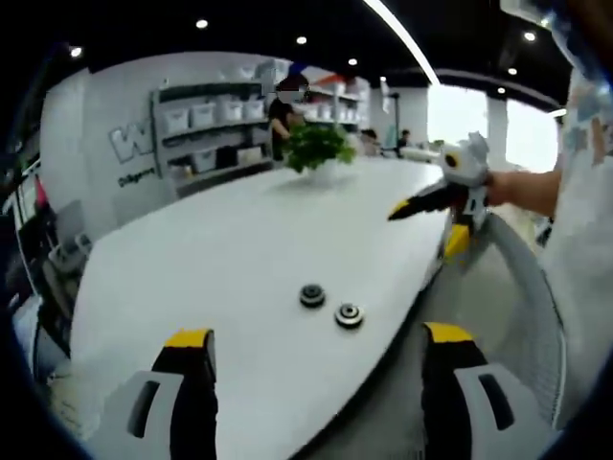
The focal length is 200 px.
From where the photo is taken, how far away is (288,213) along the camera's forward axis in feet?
2.172

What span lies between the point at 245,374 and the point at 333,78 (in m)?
3.998

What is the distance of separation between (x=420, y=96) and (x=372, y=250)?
5.190 metres

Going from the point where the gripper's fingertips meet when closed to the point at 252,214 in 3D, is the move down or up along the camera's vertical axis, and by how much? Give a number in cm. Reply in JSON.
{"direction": "up", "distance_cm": 13.2}

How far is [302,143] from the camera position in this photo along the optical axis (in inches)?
32.44

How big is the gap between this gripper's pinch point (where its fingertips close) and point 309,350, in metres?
0.164

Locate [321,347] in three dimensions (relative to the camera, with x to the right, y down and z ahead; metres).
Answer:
(0.010, 0.154, 0.250)

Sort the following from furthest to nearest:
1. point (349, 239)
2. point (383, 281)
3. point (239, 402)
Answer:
point (349, 239)
point (383, 281)
point (239, 402)

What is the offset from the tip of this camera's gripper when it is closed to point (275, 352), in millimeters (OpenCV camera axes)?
(-56, 102, 129)

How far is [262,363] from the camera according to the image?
0.748 ft

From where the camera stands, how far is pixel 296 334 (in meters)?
0.270

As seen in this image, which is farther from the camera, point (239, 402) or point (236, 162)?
point (236, 162)

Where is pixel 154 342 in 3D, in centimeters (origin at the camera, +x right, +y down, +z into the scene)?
(-27.2, 18.3, 23.2)

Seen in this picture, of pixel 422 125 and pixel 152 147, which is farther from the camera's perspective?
pixel 422 125

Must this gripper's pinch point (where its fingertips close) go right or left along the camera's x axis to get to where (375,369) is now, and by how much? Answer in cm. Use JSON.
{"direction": "right", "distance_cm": 8.0}

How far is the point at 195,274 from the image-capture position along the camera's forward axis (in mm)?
400

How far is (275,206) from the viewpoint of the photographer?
0.725 m

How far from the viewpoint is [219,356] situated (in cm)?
23.3

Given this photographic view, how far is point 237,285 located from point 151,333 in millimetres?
203

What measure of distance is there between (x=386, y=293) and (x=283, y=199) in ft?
1.881

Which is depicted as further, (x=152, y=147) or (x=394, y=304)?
(x=152, y=147)

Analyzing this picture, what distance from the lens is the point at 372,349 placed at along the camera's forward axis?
0.239m

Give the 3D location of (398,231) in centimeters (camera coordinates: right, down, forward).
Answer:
(22.8, -1.1, 51.2)

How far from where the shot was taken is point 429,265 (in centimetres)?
37.6

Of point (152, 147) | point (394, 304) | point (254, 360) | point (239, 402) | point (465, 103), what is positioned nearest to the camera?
point (239, 402)

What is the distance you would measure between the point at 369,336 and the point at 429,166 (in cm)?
161.9

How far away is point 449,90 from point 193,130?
5.195 meters
